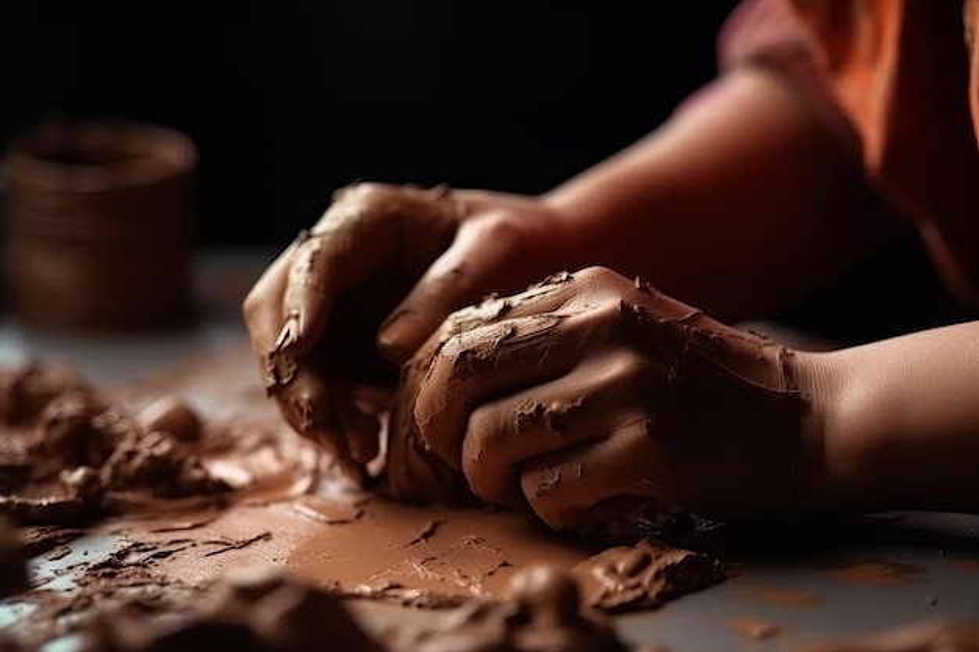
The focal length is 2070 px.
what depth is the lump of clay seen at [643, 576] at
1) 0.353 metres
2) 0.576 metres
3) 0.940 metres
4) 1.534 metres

2) 0.576 metres

